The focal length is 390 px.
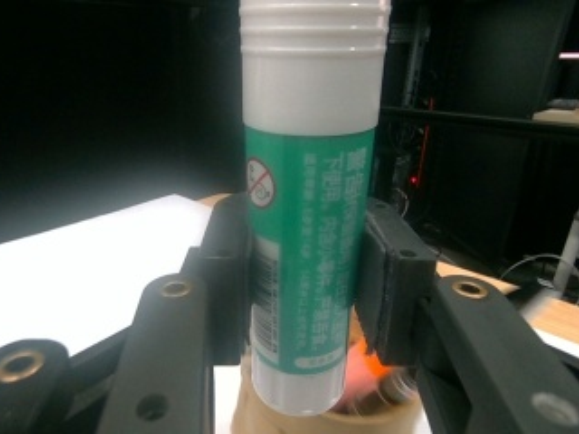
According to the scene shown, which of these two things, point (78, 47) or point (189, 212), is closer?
point (189, 212)

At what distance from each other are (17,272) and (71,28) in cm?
41.5

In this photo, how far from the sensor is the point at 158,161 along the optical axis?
0.75 metres

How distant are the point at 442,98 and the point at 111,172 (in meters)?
1.50

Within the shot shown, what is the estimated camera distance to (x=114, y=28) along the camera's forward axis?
634mm

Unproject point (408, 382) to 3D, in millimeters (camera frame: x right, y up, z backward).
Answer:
(43, -61, -146)

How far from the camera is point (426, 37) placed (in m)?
1.75

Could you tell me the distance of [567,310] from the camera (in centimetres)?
36.5

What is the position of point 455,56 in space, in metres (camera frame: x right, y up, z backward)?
(0.678, 0.658, -1.648)

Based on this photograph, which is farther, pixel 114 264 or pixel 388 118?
pixel 388 118

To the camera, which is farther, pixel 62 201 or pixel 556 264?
pixel 556 264

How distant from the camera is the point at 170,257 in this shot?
0.40 meters

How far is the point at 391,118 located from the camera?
1099 millimetres

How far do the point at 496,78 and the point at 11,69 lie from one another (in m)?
1.50

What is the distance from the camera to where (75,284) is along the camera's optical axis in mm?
346

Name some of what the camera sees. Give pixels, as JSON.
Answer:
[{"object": "glue stick", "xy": [310, 208]}]

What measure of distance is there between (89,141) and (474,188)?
4.727 ft

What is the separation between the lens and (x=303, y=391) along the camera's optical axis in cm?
10.3
